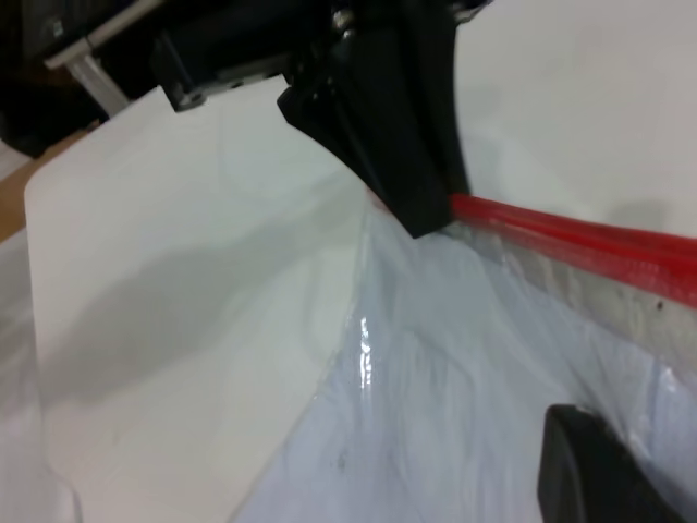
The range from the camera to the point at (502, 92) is 19.3 inches.
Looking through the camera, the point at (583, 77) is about 18.2 inches away.
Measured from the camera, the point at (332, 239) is 19.3 inches away.
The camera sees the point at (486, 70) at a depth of 20.2 inches.
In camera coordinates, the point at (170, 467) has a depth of 17.1 inches.
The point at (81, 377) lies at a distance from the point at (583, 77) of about 17.1 inches.
